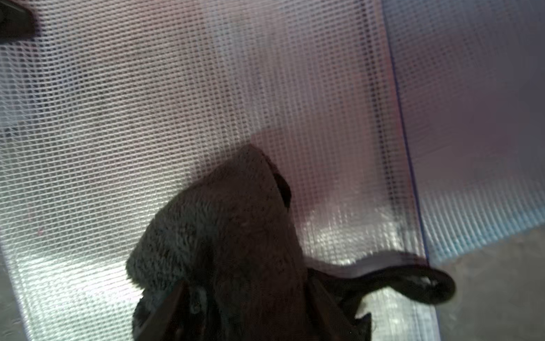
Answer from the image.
direct distance the spot at (152, 243)–the spot at (356, 65) (mm): 141
the spot at (356, 65) z-depth (mm): 141
nearer of the spot at (152, 243) and the spot at (107, 271): spot at (152, 243)
viewer distance to the spot at (135, 214) (mm): 136
direct distance the spot at (231, 118)–the spot at (107, 271) (mm): 118
